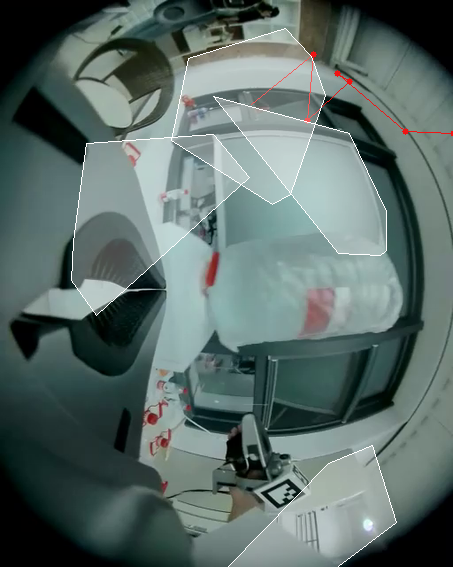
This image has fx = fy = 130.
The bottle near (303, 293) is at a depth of 22.4 centimeters.
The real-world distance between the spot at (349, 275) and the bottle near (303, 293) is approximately 9.9 centimeters.
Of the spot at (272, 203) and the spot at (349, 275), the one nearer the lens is the spot at (349, 275).
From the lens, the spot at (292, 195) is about 76.5 centimeters away.
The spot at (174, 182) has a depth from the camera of 87.4 centimeters.
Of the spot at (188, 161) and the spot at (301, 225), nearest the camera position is the spot at (301, 225).
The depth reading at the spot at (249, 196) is 82.0 centimeters.
